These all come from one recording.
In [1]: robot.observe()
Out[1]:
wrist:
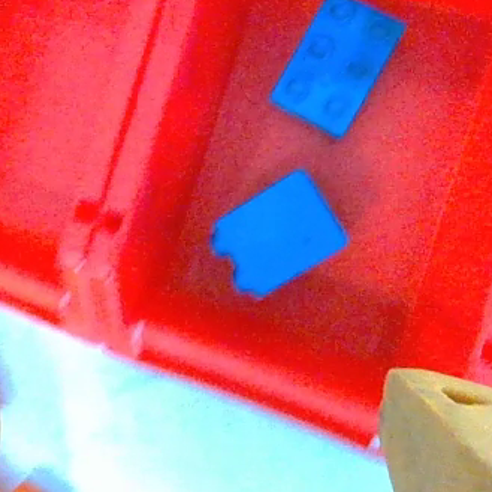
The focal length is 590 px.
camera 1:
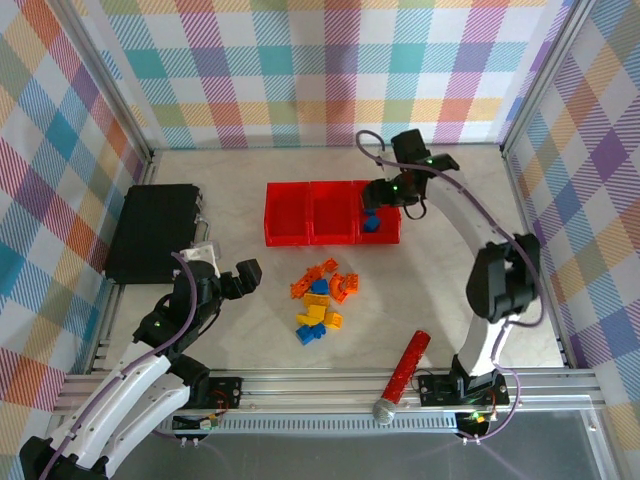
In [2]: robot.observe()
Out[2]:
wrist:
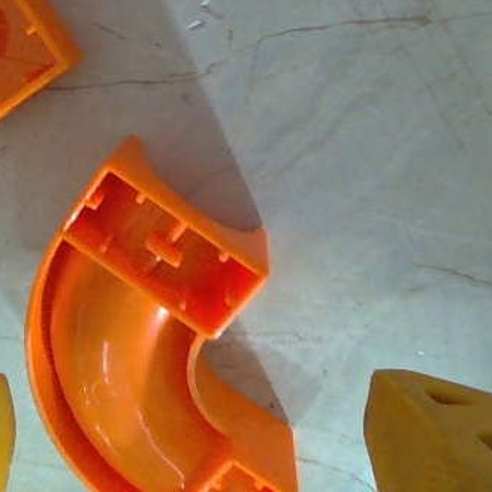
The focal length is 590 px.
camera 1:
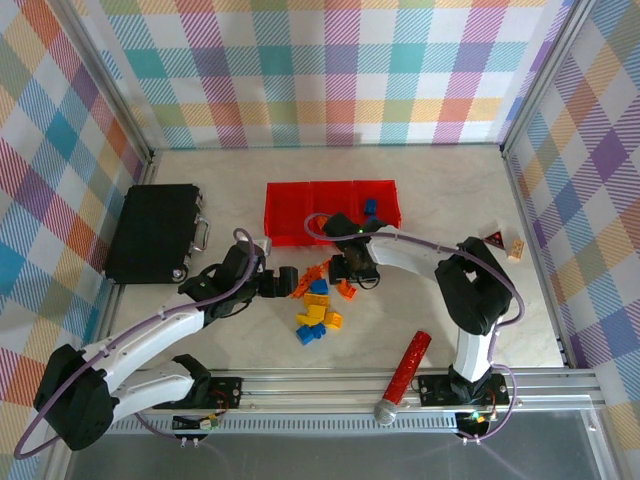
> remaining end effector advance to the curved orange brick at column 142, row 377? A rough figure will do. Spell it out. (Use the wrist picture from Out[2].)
fourteen millimetres
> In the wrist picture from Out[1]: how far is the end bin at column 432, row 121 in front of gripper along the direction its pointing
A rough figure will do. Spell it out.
one hundred fifty-one millimetres
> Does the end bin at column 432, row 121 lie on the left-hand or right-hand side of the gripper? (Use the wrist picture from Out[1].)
right
